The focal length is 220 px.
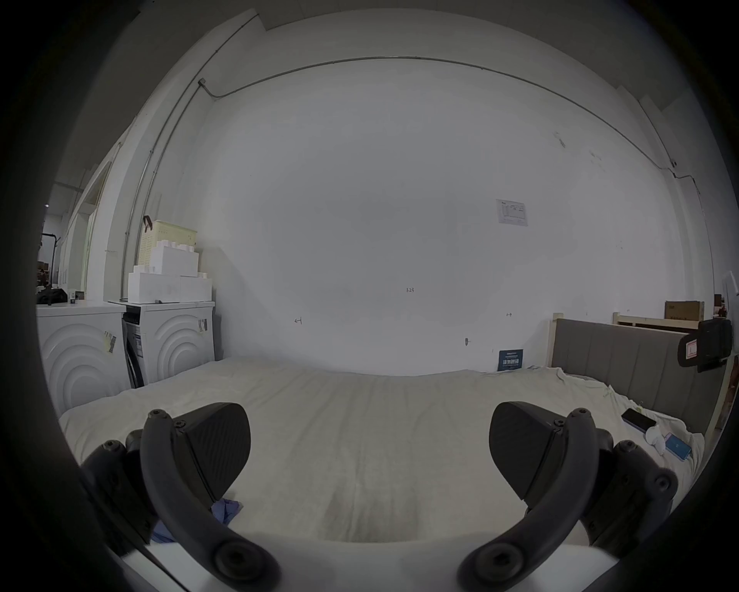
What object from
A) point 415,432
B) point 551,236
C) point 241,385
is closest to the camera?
point 415,432

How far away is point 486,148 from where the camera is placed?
3.733 ft

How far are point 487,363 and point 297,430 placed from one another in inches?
42.46

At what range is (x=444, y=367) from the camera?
115.8cm

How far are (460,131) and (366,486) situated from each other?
186.8 centimetres

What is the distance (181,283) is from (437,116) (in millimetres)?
1999

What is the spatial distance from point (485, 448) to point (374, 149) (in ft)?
5.217

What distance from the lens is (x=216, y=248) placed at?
4.333ft

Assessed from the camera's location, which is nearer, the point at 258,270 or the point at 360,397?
the point at 360,397

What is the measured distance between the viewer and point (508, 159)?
1.122m

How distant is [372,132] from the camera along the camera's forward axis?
3.974 ft

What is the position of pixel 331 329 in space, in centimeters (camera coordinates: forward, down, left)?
(122.5, 18.8, 21.8)

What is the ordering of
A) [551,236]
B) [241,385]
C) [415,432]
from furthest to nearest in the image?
[551,236] → [241,385] → [415,432]

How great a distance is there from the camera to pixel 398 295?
3.913 feet

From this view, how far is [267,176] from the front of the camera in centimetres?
128.1

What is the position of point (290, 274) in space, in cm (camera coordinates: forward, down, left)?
(125.6, -13.6, 48.3)

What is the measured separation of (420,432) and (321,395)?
430mm

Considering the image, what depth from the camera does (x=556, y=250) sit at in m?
1.089

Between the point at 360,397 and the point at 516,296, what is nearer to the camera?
the point at 360,397

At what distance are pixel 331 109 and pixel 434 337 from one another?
1.779 m

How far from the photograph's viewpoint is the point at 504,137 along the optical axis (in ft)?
3.673

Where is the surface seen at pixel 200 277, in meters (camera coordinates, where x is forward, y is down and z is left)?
(1.126, -0.123, 1.087)

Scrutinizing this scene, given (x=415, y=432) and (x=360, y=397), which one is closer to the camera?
(x=415, y=432)
